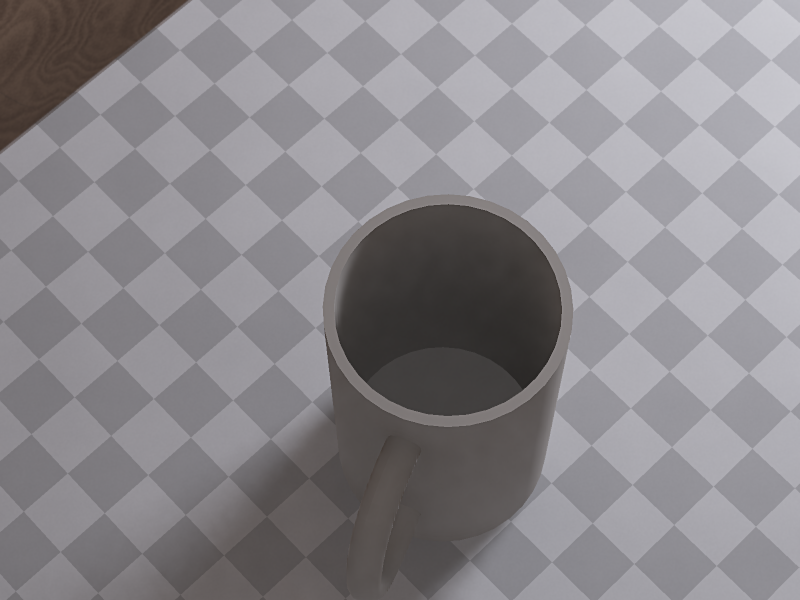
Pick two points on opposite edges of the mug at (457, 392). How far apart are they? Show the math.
Actual size ≈ 6.6 cm
Edge pixels: (333, 403), (560, 383)
Size in the image = √((560 - 333)² + (403 - 383)²) = 228 px
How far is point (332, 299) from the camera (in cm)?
51.8
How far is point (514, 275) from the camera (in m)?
0.556
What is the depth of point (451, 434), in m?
0.510
